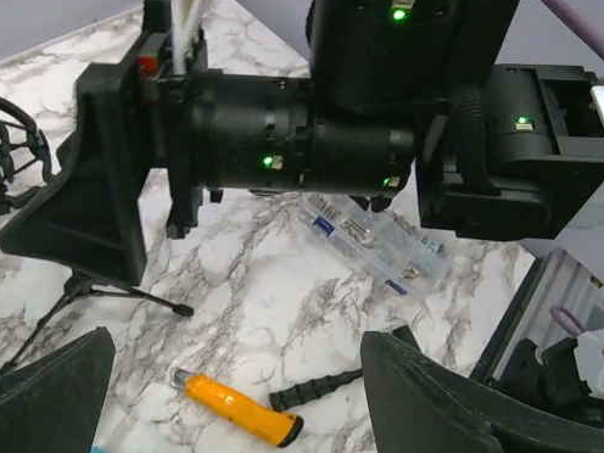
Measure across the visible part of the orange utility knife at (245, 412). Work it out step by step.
Physical size ≈ 13.7 cm
Edge pixels: (173, 381), (297, 435)
Apparent size = √((297 − 173)² + (435 − 381)²) = 135 px
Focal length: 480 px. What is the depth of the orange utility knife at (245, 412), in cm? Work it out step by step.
Depth = focal length × physical size ÷ apparent size = 480 × 13.7 ÷ 135 = 48.7 cm
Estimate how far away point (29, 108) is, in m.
0.584
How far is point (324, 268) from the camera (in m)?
0.611
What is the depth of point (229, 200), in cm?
61.3
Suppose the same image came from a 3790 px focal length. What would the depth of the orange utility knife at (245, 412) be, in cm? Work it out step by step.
Depth = focal length × physical size ÷ apparent size = 3790 × 13.7 ÷ 135 = 384.6 cm
